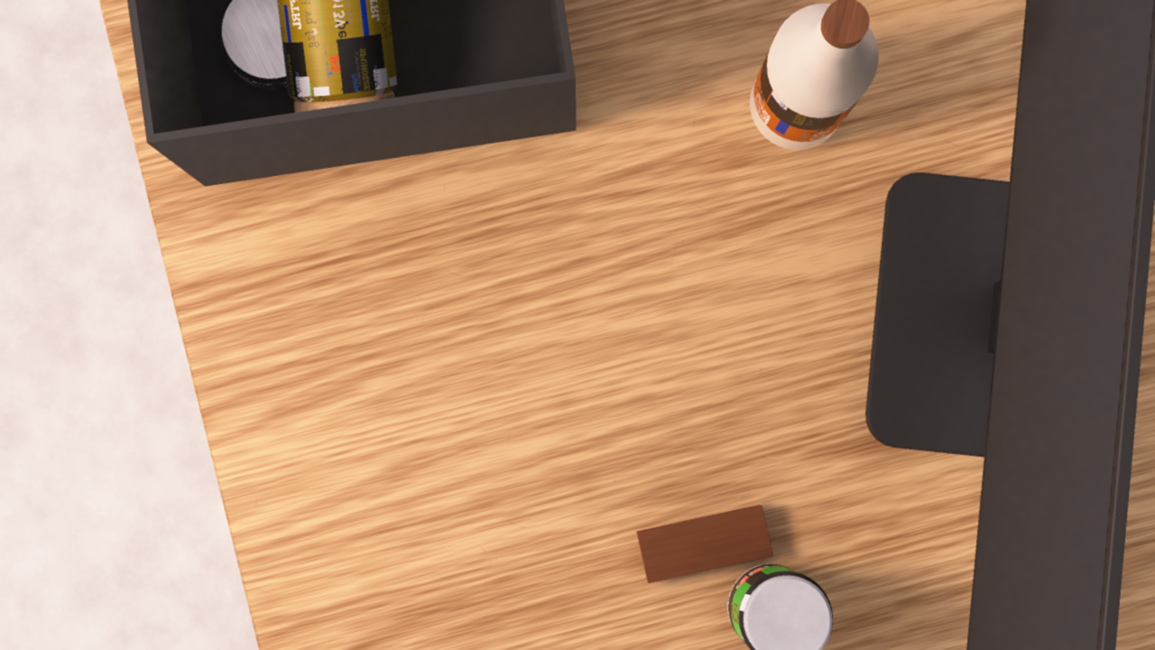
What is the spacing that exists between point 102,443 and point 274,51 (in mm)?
953

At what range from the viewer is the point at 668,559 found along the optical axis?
1.579m

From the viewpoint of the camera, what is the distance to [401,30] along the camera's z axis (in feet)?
5.342

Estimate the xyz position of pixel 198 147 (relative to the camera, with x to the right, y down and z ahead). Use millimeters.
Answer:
(-271, -127, 1449)

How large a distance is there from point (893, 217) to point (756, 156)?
0.119 m

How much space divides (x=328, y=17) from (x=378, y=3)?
4.2 centimetres

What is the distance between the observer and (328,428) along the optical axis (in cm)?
160.9

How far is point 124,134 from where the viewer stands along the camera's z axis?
2439mm

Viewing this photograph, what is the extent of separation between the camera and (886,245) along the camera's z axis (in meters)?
1.609

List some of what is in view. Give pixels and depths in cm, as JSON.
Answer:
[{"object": "jar", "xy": [337, 51], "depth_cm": 151.5}, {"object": "block", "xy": [705, 543], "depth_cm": 158.0}]

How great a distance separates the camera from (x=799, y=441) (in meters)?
1.609

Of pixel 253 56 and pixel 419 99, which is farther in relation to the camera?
pixel 253 56

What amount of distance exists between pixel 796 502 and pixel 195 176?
0.535 m

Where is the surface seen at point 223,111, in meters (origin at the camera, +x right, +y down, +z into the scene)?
(-0.283, -0.171, 1.624)

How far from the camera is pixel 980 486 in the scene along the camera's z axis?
160.6 cm

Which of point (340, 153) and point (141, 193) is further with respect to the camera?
point (141, 193)

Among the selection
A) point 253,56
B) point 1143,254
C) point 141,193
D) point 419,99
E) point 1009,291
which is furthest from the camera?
point 141,193

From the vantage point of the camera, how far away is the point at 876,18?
1632 mm
